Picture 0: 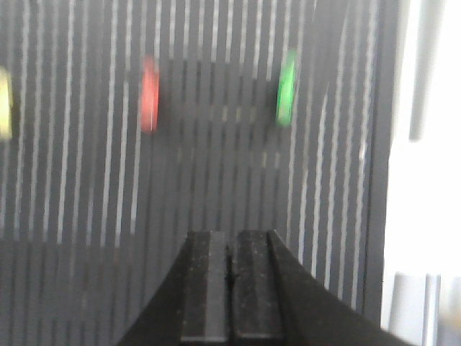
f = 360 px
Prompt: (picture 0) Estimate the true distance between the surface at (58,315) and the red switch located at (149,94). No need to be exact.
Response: 0.27 metres

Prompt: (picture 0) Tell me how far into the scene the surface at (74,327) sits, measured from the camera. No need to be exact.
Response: 0.41 metres

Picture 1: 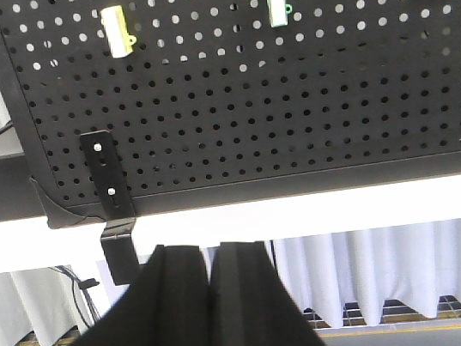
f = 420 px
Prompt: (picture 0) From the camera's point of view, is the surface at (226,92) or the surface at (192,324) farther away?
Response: the surface at (226,92)

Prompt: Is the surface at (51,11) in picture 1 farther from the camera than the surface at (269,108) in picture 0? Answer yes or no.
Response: no

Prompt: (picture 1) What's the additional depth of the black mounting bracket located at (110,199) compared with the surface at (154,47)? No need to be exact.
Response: 0.06 metres

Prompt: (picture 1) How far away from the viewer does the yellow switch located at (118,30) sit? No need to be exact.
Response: 0.34 metres

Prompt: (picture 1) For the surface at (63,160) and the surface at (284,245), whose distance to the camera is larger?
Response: the surface at (284,245)

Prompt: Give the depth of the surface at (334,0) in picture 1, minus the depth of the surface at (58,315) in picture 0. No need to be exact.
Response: -0.06 metres

